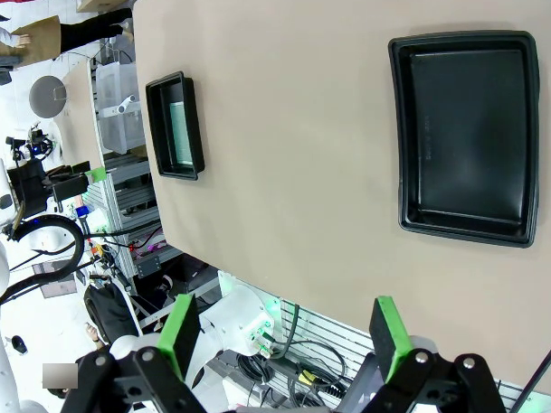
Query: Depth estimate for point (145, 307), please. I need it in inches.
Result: Estimated at 79.6 in.
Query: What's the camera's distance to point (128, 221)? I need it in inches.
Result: Roughly 64.9 in from the viewpoint.
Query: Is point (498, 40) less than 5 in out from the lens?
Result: no
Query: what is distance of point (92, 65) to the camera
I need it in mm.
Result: 2572 mm.
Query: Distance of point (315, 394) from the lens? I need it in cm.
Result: Roughly 76.2 cm from the viewpoint.
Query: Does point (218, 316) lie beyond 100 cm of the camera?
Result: no
